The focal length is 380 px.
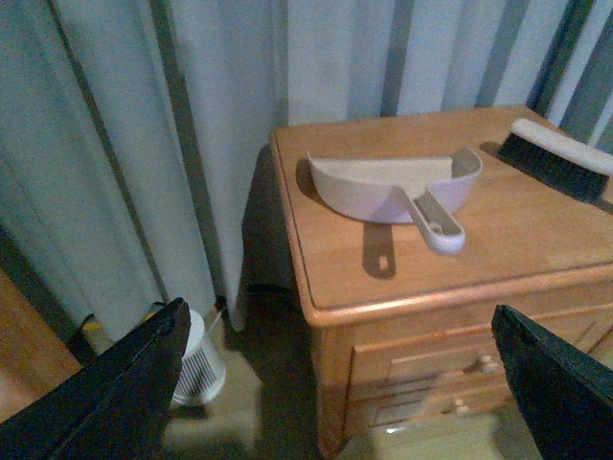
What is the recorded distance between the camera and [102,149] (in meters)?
0.63

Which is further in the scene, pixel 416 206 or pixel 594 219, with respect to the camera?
pixel 594 219

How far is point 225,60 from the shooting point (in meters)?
0.55

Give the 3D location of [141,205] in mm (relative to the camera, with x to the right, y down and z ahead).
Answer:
(-287, -52, 665)

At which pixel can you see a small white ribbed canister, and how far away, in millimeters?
(198,360), 709 millimeters

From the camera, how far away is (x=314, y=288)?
15.79 inches

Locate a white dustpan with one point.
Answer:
[393, 182]

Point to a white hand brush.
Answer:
[560, 158]

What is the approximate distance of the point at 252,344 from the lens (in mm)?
868

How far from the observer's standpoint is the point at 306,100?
2.145 ft

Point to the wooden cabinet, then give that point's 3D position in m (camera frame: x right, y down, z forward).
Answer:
(403, 279), at (0.105, 0.047, 0.410)

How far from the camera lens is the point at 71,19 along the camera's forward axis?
46.9 cm

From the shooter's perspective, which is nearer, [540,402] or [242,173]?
[540,402]

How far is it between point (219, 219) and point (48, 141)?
0.29 m

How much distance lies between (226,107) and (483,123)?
1.477 feet

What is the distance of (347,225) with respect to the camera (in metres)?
0.48

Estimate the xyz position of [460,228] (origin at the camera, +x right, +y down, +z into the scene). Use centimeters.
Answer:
(13.0, -0.6, 32.1)

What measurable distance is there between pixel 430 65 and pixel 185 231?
52.5cm

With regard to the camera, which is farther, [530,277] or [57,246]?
[57,246]

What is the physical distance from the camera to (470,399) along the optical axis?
2.070ft

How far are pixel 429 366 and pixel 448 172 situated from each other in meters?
0.28
